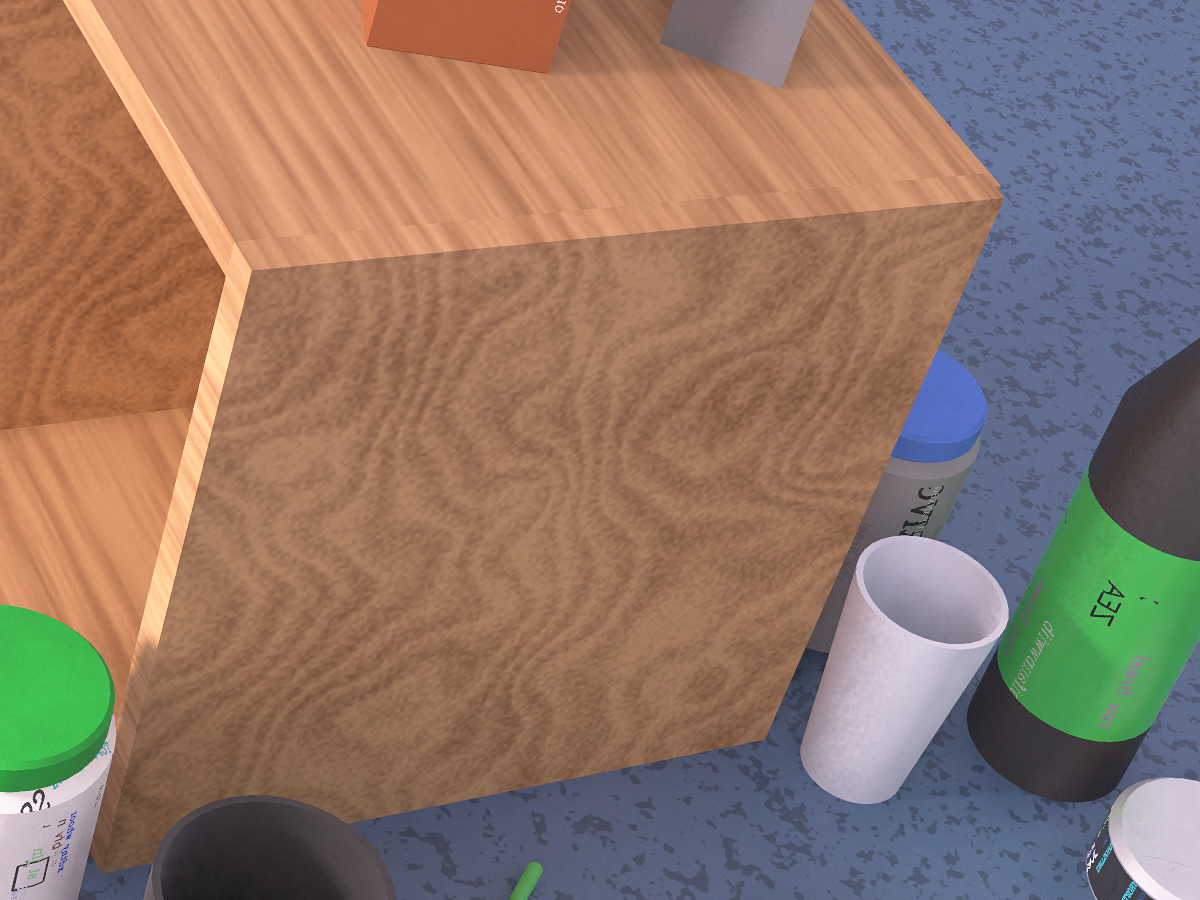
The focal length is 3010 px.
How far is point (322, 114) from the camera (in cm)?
105.0
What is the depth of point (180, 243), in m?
1.282
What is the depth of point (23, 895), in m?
1.043
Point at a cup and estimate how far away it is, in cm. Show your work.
Location: (897, 668)
Endpoints: (811, 776), (959, 550)
Span in the image = √((959 − 811)² + (776 − 550)²) = 270 px
Real span ≈ 11.8 cm
Depth = focal length × real span / span in the image = 3010 × 11.8 / 270 = 131.5 cm
